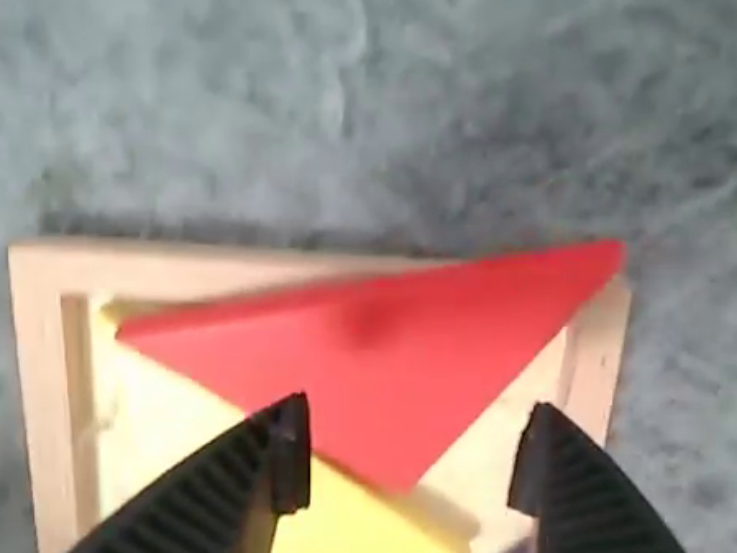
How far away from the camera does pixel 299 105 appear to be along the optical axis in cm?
14.2

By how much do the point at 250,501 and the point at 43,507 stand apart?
3.41 inches

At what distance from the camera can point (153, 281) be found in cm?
14.7

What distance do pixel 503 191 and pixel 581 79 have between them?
2.4 centimetres

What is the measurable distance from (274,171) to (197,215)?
0.060ft

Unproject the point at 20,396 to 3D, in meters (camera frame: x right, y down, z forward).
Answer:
(-0.077, 0.027, 0.163)

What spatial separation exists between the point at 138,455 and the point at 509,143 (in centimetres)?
10.5

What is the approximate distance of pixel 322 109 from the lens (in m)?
0.142

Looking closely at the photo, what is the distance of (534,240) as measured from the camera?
0.147 m

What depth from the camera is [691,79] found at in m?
0.137

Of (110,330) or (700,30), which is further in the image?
(110,330)

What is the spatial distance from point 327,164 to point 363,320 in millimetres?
31

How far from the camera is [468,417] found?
151 millimetres

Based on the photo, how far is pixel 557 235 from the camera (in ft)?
0.481

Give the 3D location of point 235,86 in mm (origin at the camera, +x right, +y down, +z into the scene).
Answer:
(-25, -36, 142)

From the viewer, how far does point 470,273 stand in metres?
0.141

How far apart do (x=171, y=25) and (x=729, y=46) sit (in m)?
0.101

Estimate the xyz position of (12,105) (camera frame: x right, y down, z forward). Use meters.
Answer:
(-0.069, -0.033, 0.145)

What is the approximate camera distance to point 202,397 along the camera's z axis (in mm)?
159
